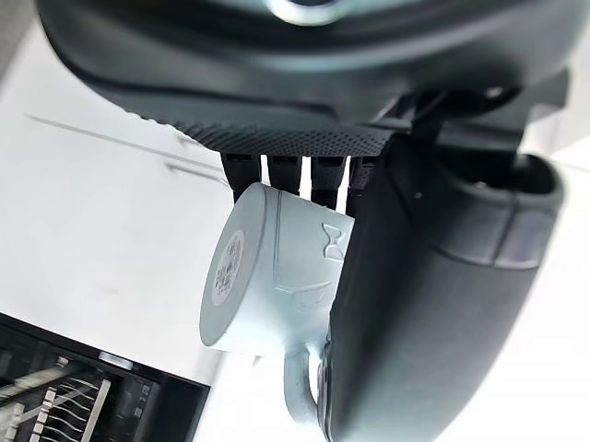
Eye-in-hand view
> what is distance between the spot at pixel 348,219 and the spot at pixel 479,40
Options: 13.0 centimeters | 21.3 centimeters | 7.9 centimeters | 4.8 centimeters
7.9 centimeters
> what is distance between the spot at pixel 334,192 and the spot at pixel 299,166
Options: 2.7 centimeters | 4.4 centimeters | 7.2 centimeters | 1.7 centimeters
2.7 centimeters
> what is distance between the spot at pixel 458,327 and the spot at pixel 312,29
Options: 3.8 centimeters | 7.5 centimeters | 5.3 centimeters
5.3 centimeters
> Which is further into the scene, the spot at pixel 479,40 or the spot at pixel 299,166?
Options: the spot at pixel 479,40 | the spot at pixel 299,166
the spot at pixel 299,166
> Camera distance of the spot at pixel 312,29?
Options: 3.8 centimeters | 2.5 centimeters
3.8 centimeters
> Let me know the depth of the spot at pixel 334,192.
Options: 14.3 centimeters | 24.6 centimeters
14.3 centimeters
